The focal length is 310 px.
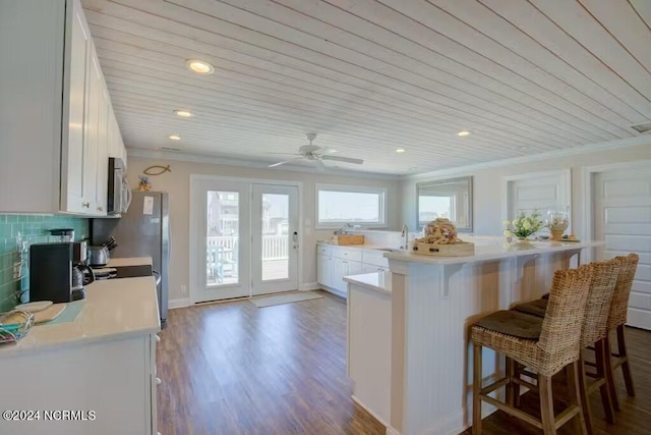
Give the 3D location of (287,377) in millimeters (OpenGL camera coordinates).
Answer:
(-326, -1365, -2615)

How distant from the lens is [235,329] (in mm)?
3729

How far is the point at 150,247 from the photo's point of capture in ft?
12.2

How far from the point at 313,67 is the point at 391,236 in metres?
3.89

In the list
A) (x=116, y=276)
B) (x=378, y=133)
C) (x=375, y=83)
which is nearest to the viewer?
(x=375, y=83)

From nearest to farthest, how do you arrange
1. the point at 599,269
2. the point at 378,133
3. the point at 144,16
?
the point at 144,16
the point at 599,269
the point at 378,133

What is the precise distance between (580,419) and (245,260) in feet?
14.6

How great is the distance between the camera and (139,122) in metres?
3.15

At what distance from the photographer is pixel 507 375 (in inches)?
83.5

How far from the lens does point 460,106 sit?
2.67m

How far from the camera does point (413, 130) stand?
341 centimetres

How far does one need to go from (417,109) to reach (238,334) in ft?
10.1

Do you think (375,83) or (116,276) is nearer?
(375,83)

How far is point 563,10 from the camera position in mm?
1482

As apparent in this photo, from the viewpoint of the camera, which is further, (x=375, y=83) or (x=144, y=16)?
(x=375, y=83)

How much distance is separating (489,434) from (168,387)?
2.35 meters

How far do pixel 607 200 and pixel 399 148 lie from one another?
2.76 metres

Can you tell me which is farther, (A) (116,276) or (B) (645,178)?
(B) (645,178)

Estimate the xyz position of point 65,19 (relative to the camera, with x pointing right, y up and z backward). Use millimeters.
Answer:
(-1008, 766, -1188)

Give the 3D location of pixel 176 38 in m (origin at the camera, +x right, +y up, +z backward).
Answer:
(-0.81, 0.98, -1.67)

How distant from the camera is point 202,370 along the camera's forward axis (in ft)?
8.95

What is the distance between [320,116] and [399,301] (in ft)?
6.30

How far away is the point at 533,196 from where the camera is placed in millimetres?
4605
